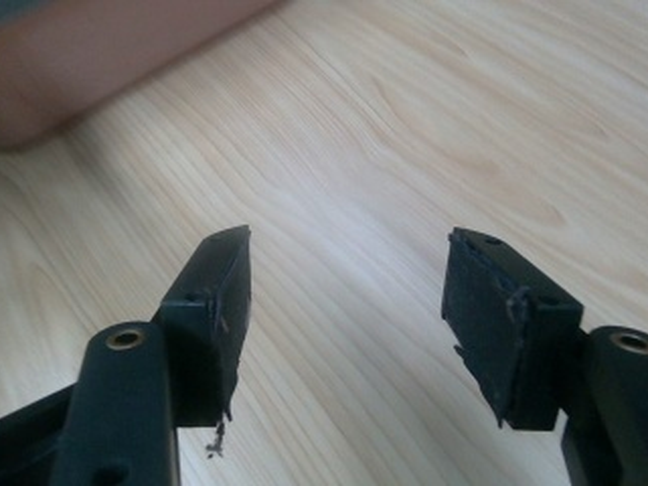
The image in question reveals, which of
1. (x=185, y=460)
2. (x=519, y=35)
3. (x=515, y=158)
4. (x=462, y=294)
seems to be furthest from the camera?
(x=519, y=35)

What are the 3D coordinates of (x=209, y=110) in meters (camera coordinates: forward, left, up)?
(0.274, 0.072, 0.084)

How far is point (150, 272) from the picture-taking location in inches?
8.70

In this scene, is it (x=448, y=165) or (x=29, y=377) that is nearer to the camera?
(x=29, y=377)

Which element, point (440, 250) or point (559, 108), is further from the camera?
point (559, 108)

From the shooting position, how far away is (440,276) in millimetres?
212

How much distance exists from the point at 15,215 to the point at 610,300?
31.1 cm

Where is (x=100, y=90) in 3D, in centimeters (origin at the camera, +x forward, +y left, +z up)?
(27.1, 14.1, 9.7)

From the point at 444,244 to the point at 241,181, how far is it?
0.114 meters

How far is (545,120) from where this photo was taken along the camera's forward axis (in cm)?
25.6

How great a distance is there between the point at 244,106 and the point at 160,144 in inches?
2.22

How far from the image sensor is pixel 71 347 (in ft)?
0.669

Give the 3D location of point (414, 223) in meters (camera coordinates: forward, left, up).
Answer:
(0.227, -0.046, 0.010)

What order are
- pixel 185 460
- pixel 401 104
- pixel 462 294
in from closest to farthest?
pixel 462 294 → pixel 185 460 → pixel 401 104

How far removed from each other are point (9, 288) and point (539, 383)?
9.73 inches

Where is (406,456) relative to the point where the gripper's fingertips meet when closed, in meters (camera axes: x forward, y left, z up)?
(0.063, -0.028, -0.078)

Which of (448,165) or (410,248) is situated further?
(448,165)

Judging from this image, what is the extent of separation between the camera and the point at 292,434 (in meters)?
0.181

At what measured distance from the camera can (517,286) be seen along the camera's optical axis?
3.01 inches

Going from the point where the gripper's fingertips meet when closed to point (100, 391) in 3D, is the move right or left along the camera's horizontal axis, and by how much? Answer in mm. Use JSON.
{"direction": "left", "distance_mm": 34}

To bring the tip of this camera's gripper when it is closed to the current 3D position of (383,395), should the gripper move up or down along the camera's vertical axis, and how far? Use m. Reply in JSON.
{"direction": "down", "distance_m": 0.058}

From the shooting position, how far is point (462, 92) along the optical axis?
271mm

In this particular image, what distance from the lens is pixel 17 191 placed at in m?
0.251

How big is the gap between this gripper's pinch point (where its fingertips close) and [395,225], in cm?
12.0

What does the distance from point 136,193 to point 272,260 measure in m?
0.092

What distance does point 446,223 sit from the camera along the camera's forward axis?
226 millimetres

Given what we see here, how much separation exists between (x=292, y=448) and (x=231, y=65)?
239 millimetres
